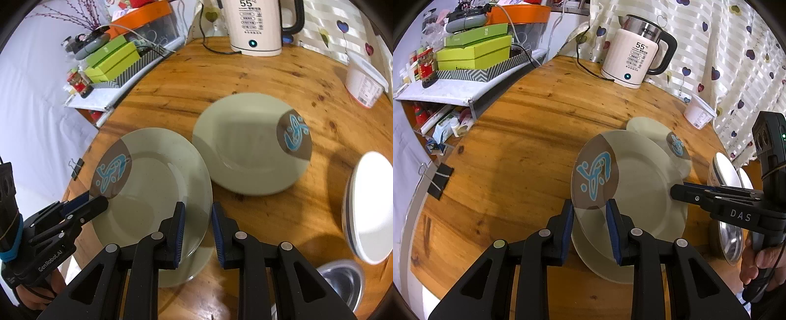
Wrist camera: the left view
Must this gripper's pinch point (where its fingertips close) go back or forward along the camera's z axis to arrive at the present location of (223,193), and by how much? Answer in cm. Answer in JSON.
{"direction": "forward", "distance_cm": 3.8}

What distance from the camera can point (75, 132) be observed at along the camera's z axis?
823mm

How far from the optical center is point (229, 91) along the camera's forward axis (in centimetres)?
23.6

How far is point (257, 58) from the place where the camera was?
270 millimetres

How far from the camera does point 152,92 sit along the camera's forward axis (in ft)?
0.987

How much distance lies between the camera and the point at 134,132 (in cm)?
16.0

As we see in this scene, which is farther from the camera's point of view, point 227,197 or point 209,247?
point 227,197

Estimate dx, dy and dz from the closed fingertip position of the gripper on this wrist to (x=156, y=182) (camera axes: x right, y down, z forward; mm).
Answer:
(-41, -21, 22)

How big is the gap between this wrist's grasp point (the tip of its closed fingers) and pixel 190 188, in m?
0.019

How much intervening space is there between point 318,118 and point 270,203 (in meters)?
0.160

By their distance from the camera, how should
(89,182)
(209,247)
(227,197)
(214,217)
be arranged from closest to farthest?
(214,217)
(209,247)
(227,197)
(89,182)

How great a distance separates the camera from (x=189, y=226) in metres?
0.122

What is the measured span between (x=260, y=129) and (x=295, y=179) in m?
0.080

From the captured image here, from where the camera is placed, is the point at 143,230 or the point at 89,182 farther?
the point at 89,182

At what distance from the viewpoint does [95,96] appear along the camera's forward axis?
1.460 feet

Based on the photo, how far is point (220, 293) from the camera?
4.67 inches

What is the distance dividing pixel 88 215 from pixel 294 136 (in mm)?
249

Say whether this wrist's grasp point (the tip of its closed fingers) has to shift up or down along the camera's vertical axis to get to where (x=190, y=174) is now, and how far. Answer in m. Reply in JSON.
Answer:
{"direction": "up", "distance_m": 0.030}

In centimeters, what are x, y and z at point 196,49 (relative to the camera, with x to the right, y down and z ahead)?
(0.0, -36.3, 36.6)

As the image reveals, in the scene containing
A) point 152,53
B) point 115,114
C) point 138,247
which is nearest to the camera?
point 138,247

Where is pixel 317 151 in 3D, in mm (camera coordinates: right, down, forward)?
(160, -20, 151)

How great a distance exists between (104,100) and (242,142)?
449 millimetres

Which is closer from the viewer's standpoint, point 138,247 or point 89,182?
point 138,247

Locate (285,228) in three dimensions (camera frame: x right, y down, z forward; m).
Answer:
(0.095, 0.064, 0.131)

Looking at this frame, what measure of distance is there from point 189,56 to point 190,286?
0.498 m

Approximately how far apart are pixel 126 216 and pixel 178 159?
0.086 metres

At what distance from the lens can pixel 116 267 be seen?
2.16 inches
